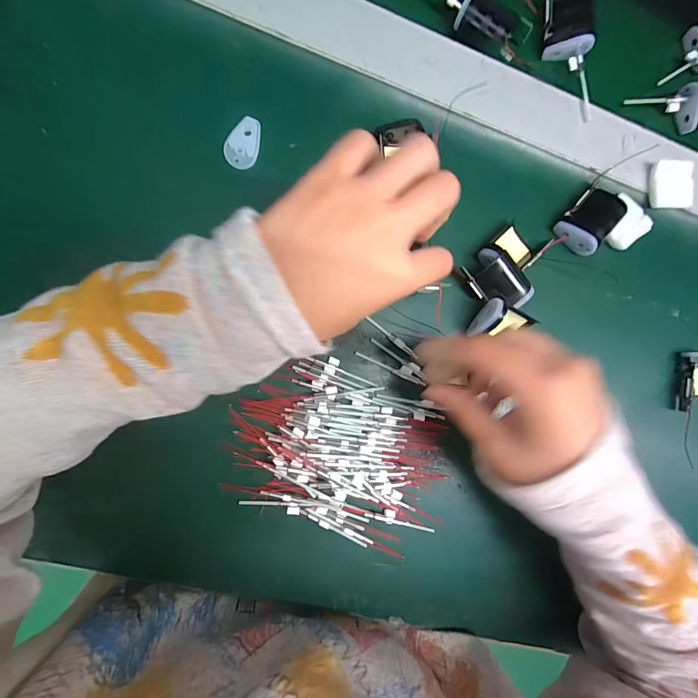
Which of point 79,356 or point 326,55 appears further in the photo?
point 326,55

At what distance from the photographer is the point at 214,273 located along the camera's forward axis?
0.143 metres

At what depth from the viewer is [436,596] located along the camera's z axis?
275 mm

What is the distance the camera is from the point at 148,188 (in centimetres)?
26.1

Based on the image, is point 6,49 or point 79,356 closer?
point 79,356

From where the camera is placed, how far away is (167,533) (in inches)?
10.07

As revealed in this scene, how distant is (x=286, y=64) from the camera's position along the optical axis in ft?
0.894

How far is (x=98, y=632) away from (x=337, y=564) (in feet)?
0.489

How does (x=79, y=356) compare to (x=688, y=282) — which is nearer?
(x=79, y=356)

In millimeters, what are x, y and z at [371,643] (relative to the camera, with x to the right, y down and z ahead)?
(16, 200, 224)

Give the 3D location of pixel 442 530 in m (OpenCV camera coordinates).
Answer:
(0.076, 0.148, 0.276)

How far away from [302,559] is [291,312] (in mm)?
209

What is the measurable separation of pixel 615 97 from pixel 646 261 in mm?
141

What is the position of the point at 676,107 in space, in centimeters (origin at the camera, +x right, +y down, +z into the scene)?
(27.5, -19.9, 30.8)

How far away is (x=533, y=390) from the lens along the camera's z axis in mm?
159

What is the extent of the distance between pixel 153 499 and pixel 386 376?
192 mm

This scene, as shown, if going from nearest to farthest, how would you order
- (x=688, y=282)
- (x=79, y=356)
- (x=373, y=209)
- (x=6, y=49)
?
1. (x=79, y=356)
2. (x=373, y=209)
3. (x=6, y=49)
4. (x=688, y=282)

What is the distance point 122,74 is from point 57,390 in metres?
0.236

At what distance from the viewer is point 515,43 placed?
0.998ft

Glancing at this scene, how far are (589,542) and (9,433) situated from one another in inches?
10.19

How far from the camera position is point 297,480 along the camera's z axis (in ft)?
0.833

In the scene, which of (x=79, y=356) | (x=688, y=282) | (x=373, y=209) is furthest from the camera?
(x=688, y=282)

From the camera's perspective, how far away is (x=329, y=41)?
10.87 inches
